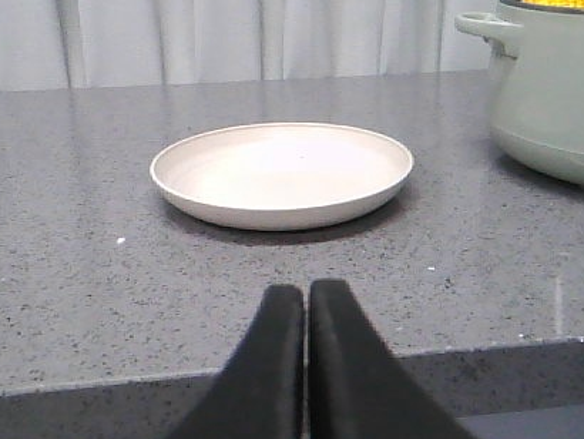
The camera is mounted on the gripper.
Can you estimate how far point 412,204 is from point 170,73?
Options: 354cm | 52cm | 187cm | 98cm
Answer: 52cm
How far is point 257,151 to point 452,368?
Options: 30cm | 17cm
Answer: 30cm
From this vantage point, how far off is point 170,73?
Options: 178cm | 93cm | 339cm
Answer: 93cm
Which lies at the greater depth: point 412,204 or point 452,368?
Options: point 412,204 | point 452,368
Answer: point 412,204
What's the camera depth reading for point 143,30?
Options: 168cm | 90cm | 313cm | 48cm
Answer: 90cm
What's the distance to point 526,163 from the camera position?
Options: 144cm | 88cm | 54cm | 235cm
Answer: 54cm
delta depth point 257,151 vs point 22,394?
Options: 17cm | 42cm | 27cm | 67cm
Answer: 27cm
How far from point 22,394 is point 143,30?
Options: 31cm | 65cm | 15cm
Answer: 65cm
